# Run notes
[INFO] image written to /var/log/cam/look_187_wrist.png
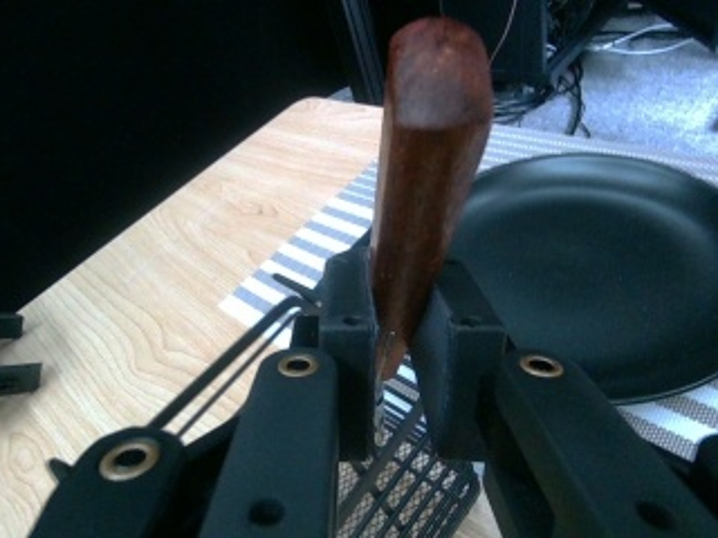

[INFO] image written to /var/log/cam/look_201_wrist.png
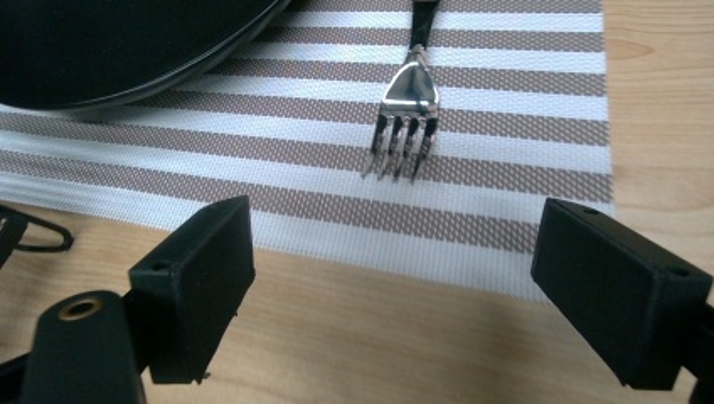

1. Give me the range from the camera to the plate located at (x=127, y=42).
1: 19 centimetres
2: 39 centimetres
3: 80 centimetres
1
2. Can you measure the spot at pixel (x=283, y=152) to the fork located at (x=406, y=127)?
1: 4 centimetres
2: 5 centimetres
2
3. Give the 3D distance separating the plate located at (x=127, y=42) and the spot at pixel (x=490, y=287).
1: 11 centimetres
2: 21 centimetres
2
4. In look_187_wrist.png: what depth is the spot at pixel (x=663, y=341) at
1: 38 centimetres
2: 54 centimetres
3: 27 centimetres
3
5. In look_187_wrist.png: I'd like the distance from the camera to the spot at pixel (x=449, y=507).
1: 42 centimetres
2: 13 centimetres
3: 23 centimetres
3
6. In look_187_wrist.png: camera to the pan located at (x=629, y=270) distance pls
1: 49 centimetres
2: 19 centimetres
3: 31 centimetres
3
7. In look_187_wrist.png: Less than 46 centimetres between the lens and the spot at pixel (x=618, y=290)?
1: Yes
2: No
1
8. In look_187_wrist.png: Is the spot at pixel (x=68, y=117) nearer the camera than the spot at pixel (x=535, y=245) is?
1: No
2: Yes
1
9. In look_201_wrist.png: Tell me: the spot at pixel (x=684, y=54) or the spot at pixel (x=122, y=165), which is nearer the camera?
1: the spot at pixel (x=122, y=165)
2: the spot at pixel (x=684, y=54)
2
